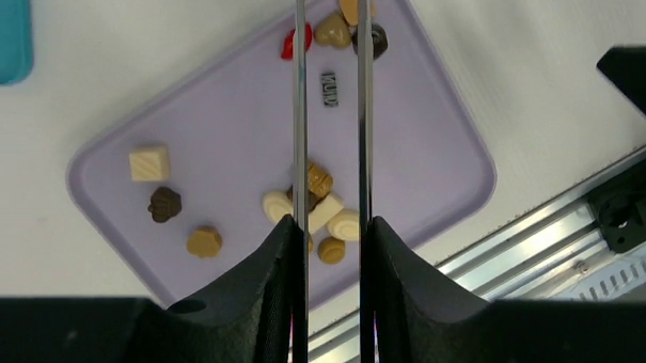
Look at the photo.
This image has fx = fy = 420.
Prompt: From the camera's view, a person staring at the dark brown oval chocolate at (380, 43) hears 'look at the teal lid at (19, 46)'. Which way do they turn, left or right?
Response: left

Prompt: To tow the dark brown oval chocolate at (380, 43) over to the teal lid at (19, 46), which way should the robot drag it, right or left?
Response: left

